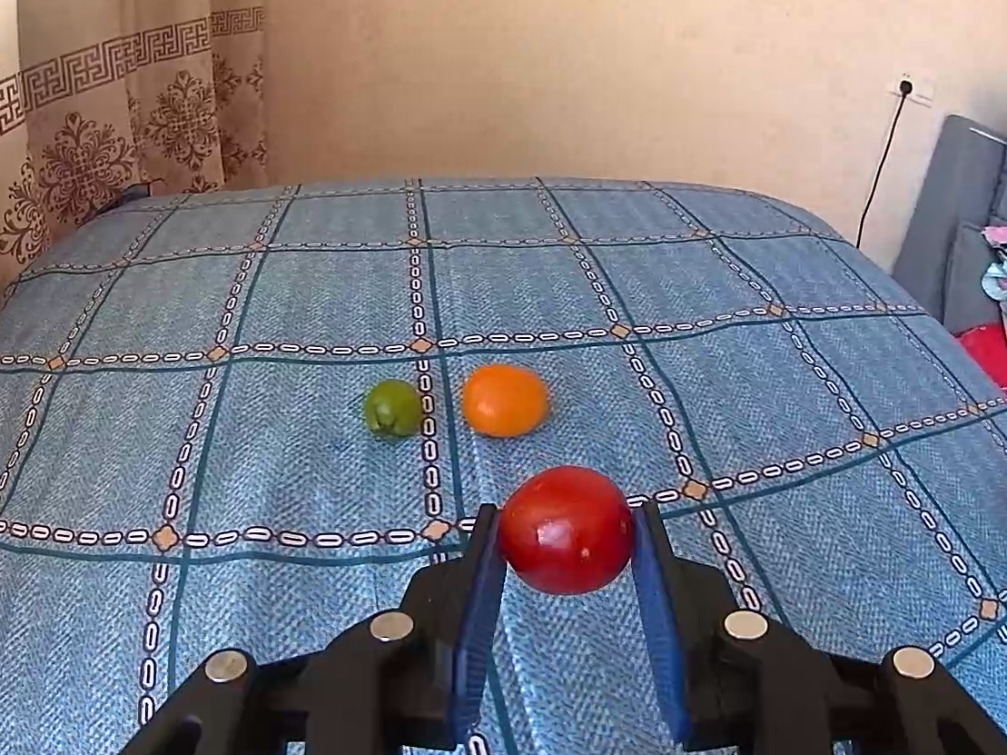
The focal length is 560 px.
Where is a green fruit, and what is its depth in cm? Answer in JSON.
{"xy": [389, 411], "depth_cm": 25.3}
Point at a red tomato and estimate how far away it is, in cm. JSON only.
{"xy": [566, 530], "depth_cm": 10.9}
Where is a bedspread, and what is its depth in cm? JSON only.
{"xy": [153, 476], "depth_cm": 21.4}
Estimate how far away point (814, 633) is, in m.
0.209
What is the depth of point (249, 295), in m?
0.327
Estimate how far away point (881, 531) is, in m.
0.253
